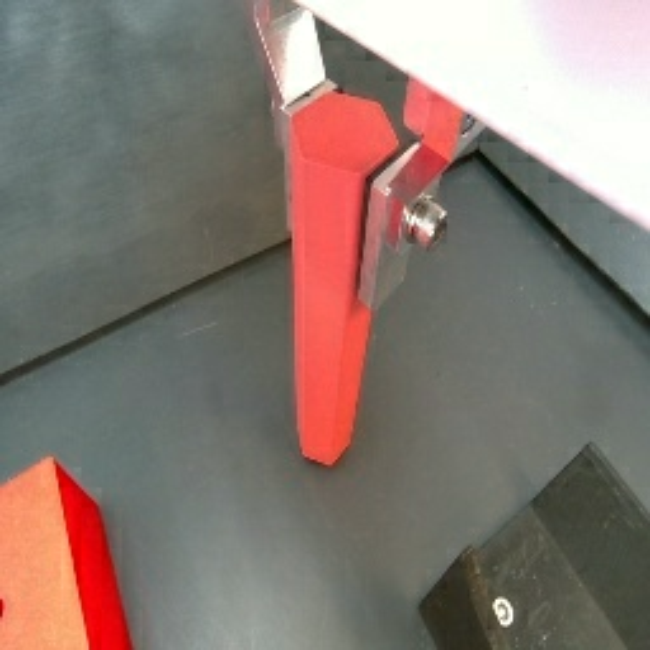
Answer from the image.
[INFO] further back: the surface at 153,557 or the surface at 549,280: The surface at 549,280
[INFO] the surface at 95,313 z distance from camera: 27.2 cm
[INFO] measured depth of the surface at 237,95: 29.0 cm
